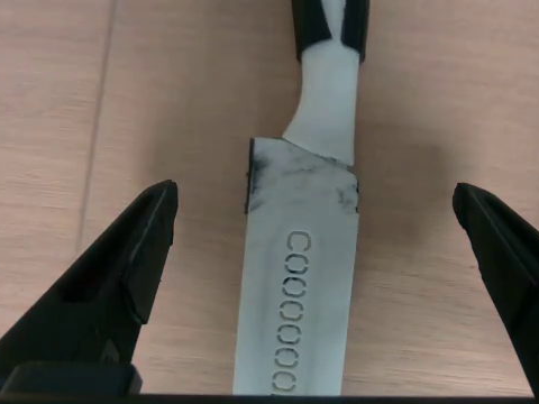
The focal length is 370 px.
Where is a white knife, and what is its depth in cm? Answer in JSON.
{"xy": [301, 231], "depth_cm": 14.5}
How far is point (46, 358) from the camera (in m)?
0.06
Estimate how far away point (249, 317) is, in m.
0.14
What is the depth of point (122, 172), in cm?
16.1
